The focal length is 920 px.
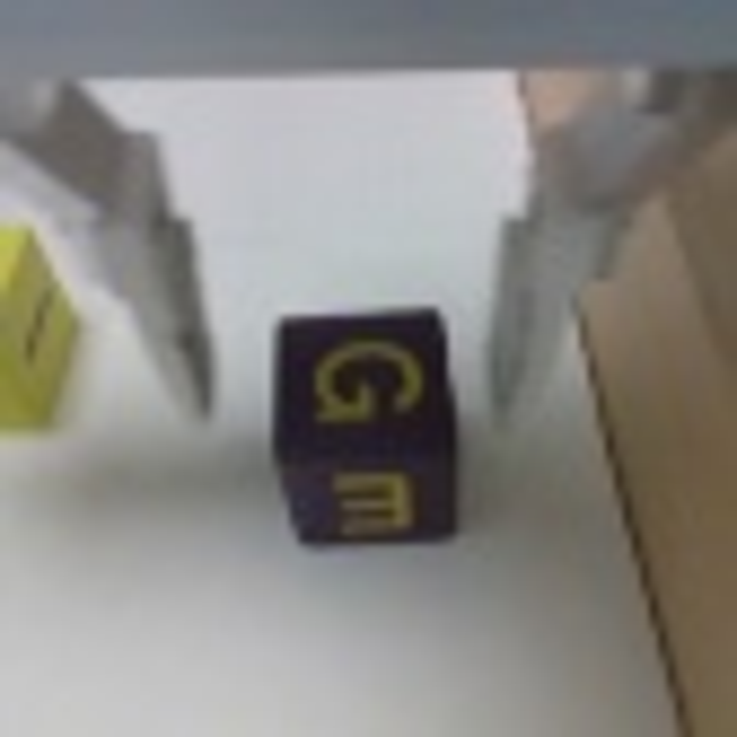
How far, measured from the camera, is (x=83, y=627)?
0.20m

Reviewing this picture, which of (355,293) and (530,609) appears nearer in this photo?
(530,609)

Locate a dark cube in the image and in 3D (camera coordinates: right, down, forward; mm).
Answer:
(372,425), at (-1, 11, 178)

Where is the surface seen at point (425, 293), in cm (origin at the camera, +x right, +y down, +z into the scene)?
(1.3, -2.0, 24.3)

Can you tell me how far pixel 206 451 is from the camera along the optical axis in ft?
0.72

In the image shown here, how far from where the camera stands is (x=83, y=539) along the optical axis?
0.21 m

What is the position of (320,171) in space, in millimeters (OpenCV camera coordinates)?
(-17, -59, 272)

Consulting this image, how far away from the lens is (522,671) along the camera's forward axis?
187mm

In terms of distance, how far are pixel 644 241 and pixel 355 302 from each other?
8.5 centimetres

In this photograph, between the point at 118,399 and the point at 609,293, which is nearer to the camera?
the point at 609,293

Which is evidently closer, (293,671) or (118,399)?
(293,671)

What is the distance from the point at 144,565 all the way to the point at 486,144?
157mm

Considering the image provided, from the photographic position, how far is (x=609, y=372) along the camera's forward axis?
0.21m

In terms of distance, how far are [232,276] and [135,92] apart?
0.09 metres

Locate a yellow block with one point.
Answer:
(30, 329)

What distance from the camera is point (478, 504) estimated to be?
209 millimetres

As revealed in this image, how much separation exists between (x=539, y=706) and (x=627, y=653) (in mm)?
22

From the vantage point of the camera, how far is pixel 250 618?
0.640 feet

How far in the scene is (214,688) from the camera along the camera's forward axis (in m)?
0.19
